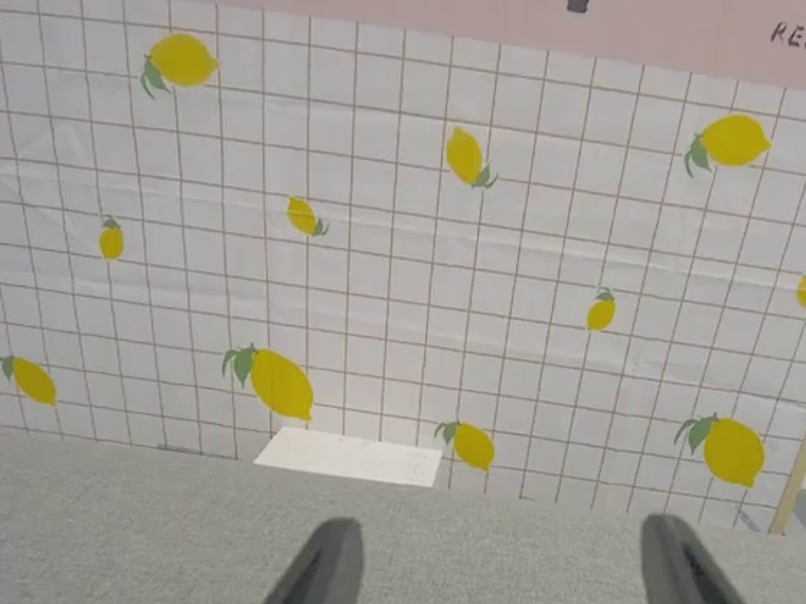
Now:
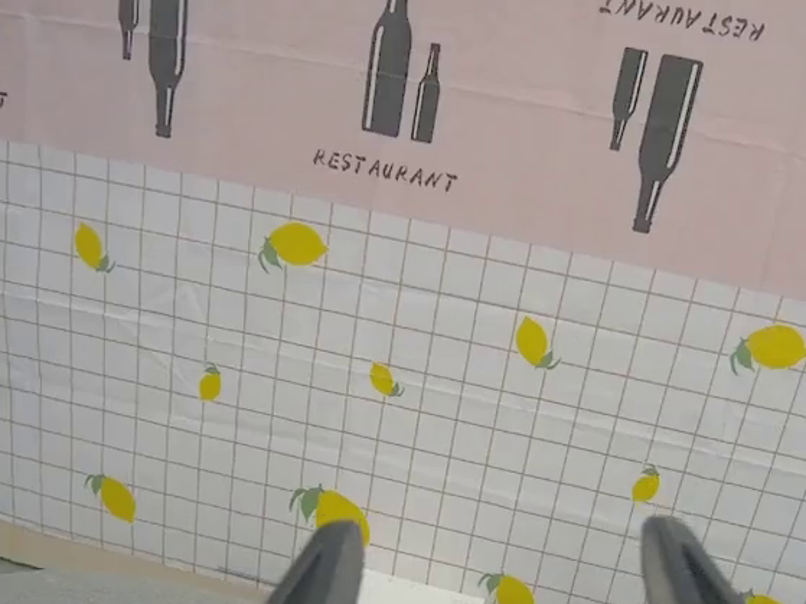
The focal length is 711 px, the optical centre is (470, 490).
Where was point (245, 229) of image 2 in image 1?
[121, 48]
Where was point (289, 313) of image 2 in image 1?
[186, 146]
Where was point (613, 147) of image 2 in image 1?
out of view
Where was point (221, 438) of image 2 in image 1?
[135, 302]
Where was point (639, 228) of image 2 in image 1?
[575, 7]
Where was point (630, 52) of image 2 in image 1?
out of view
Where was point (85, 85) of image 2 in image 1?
out of view
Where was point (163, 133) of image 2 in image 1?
out of view
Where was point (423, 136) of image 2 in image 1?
out of view
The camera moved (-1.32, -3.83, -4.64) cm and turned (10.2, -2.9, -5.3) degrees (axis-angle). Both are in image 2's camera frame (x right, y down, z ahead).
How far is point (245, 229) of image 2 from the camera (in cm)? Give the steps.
Match in image 1: (121, 48)
Lens distortion: too large to triangulate
Depth ≈ 89.2 cm
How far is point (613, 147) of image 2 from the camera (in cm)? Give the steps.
Match in image 1: out of view, so can't triangulate
Depth ≈ 79.8 cm
